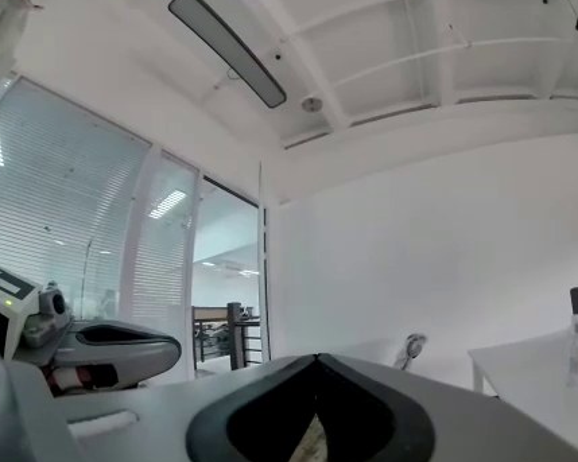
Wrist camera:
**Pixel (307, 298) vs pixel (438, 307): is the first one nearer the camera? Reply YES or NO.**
NO.

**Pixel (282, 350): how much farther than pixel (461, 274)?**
Approx. 0.66 m.

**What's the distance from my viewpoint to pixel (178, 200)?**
Approx. 1.48 m.

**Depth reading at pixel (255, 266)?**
Approx. 2.03 m.

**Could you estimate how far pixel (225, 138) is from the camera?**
Approx. 2.04 m.

